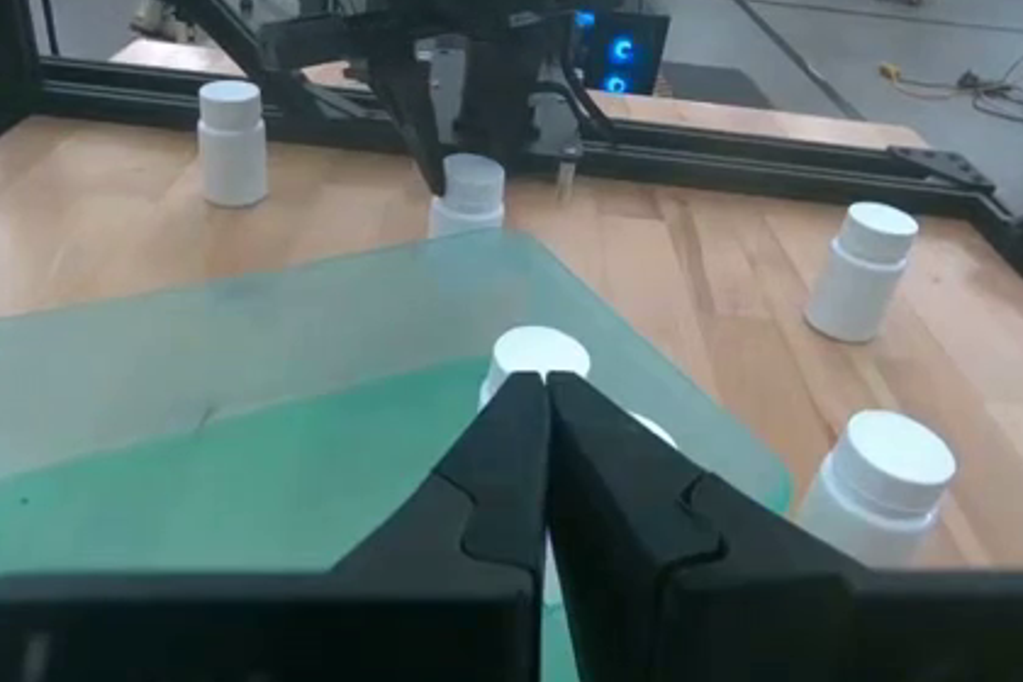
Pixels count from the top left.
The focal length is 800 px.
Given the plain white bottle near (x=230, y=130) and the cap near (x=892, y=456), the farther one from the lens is the plain white bottle.
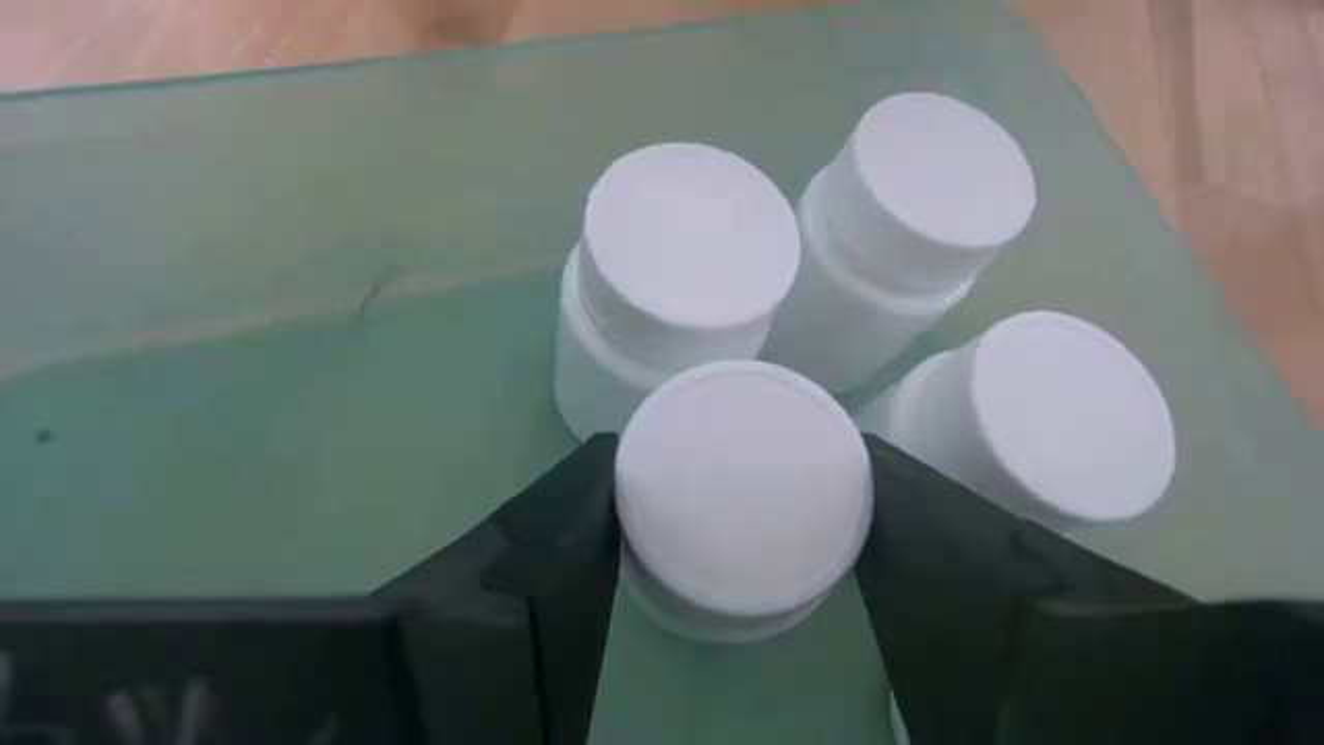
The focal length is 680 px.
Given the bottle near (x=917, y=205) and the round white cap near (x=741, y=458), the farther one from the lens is the bottle.
